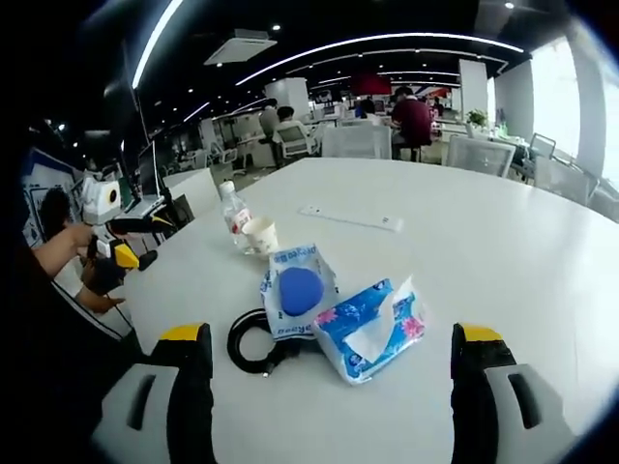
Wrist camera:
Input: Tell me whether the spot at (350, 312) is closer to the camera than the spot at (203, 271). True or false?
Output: true
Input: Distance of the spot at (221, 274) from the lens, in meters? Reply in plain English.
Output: From the look of it, the spot at (221, 274) is 0.434 meters from the camera.
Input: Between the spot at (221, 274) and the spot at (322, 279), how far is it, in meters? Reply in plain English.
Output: The Euclidean distance from the spot at (322, 279) to the spot at (221, 274) measures 0.253 meters.
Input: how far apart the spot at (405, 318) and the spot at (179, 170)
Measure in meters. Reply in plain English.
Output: The distance separating the spot at (405, 318) and the spot at (179, 170) is roughly 5.710 meters.
